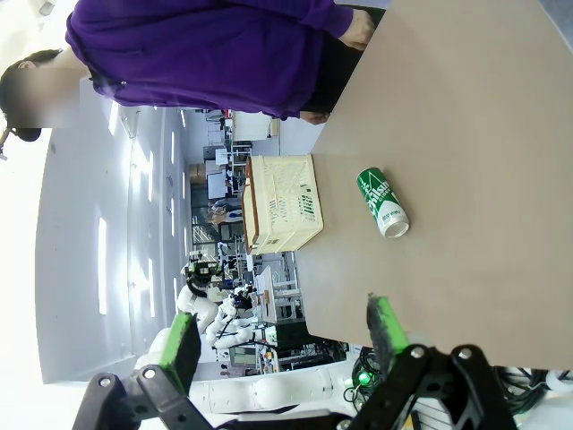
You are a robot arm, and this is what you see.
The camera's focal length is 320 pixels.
- 70 mm of clearance, enough for the can? Yes or no?
= yes
- Given the basket and the can, return the one closer to the camera.
= can
